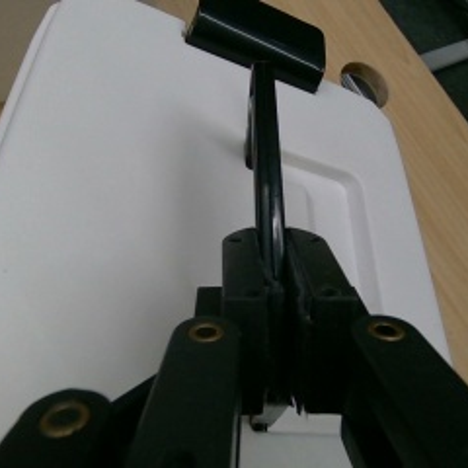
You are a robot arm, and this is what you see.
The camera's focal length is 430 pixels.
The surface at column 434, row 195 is zero centimetres above the tabletop.
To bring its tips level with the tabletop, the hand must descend sixteen centimetres.
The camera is twenty-six centimetres above the tabletop.
